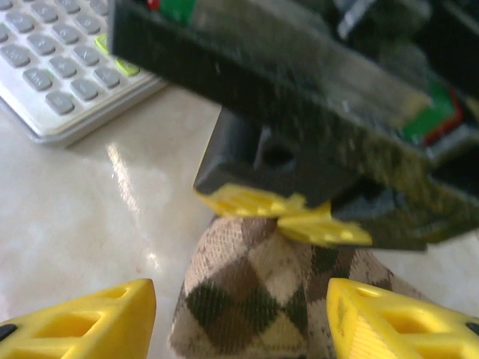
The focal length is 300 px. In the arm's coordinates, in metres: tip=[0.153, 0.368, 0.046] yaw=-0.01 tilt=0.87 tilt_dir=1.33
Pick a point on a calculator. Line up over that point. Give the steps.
Calculator: at (63, 86)
Going straight down, the gripper lands at: (237, 294)
Gap right in the image ≈ -0.072 m
Gap up in the image ≈ 0.082 m
Image right, in the arm's axes = (cos(yaw), sin(yaw)) = (cos(-0.01), sin(-0.01)) = (1.000, -0.010)
Image up, in the arm's axes = (-sin(yaw), cos(yaw)) = (0.010, 1.000)
Move = gap right · image right + gap up · image up = -0.072 · (1.000, -0.010) + 0.082 · (0.010, 1.000) = (-0.071, 0.083) m
Target = tip + move = (0.153, 0.368) + (-0.071, 0.083) = (0.082, 0.451) m
Length of the move = √((-0.071)² + 0.083²) = 0.109 m
Lined up to begin with (within 0.02 m)? 0.109 ≥ 0.02, so no
